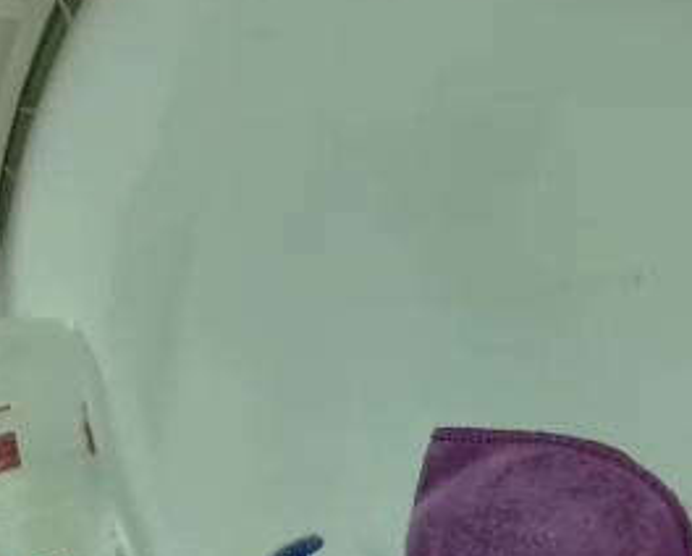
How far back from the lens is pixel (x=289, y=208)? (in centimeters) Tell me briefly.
The estimated depth of pixel (x=289, y=208) from the camera is 31.6 centimeters.

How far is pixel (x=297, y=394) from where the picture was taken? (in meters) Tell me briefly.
Seen from the camera, pixel (x=297, y=394) lies at a depth of 0.295 meters.

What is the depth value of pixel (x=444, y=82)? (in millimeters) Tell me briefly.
From where the picture was taken, pixel (x=444, y=82) is about 234 millimeters away.

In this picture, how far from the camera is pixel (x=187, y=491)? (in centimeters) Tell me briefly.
The depth of pixel (x=187, y=491) is 44.1 centimeters.

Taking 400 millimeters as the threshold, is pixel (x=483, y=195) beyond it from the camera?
No

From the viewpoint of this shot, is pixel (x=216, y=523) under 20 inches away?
Yes

